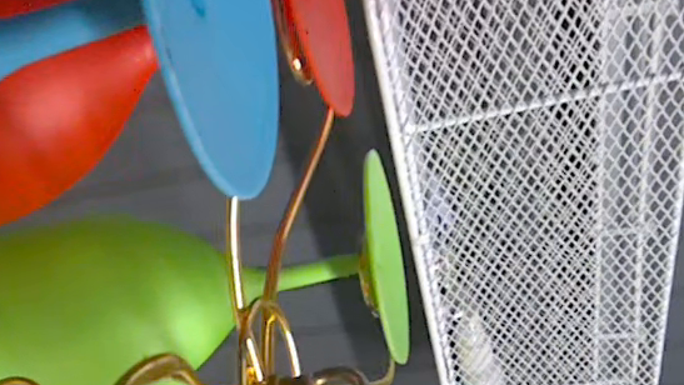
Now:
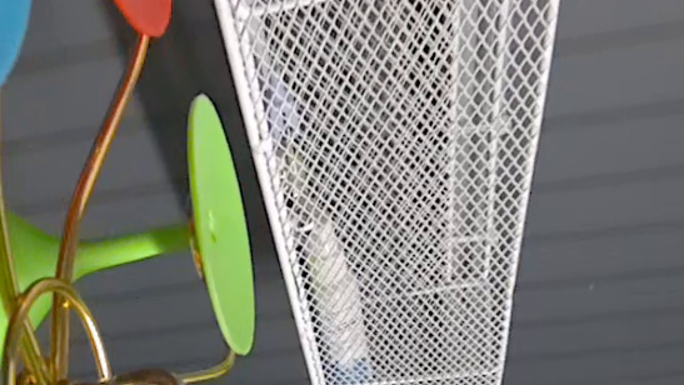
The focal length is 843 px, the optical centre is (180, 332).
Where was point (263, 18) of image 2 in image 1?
[426, 133]
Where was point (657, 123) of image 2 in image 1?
out of view
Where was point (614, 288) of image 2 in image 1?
out of view
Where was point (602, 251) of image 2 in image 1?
out of view
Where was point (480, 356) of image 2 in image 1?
out of view
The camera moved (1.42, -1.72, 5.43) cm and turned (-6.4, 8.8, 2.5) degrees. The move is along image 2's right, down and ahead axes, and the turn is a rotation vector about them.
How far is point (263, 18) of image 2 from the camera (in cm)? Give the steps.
Same point in image 1: (426, 133)
Lens distortion: small, but non-square pixels can throw off triangulation
Depth by eye ≈ 27.5 cm
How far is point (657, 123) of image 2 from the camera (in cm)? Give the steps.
Same point in image 1: out of view, so can't triangulate
Depth by eye ≈ 49.4 cm
